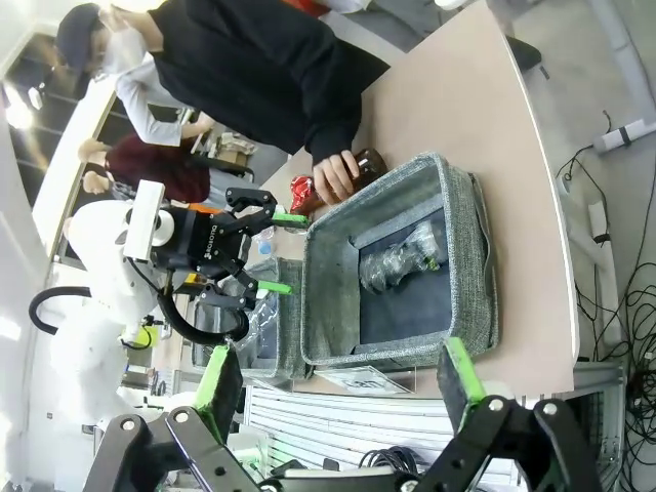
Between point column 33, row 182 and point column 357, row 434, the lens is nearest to point column 357, row 434.
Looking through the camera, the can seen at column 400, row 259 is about 49.3 centimeters away.
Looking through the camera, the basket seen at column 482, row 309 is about 35.6 centimeters away.
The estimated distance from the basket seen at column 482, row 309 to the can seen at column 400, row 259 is 15.8 centimeters.
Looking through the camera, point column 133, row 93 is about 115.9 centimeters away.
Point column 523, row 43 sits 114.7 centimeters from the camera.
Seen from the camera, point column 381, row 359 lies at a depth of 40.7 centimeters.
